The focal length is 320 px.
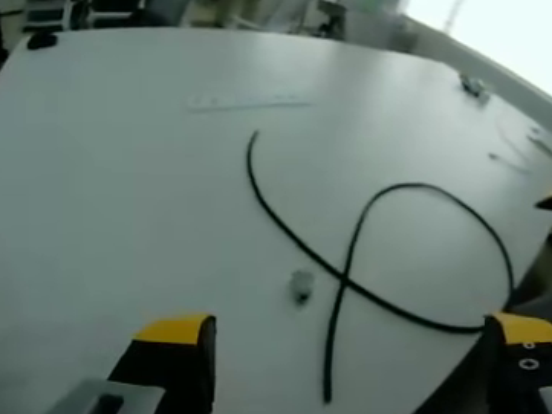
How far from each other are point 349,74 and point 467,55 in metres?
1.803

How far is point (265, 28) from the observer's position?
1932 millimetres

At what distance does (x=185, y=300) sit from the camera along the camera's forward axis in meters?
0.302

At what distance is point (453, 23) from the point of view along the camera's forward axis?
204.1cm

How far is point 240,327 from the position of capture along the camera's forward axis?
0.964 ft

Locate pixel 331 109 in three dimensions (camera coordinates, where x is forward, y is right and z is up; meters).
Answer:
(0.721, 0.124, 0.227)

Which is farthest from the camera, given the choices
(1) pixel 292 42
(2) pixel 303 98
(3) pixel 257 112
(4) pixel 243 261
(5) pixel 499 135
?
(1) pixel 292 42

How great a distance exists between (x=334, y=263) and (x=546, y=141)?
1499mm

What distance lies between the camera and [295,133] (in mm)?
594

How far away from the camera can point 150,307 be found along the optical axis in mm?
286

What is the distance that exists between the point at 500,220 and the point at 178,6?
131.8 cm

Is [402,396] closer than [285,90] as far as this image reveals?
Yes

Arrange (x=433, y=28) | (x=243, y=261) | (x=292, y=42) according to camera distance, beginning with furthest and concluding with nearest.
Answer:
(x=433, y=28) > (x=292, y=42) > (x=243, y=261)

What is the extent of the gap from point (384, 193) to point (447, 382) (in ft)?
1.060

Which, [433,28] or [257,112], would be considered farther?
[433,28]

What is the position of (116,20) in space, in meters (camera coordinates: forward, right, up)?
(1.241, -0.824, 0.841)

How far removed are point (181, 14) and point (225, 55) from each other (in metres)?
0.461

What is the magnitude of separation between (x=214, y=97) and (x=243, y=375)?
534 mm

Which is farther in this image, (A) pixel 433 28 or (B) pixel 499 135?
(A) pixel 433 28

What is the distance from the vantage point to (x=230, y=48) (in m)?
0.899

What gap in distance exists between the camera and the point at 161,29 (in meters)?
0.922

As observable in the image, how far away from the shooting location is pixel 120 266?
1.011ft

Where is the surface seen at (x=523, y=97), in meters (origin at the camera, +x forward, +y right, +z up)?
(1.748, 1.776, 0.787)
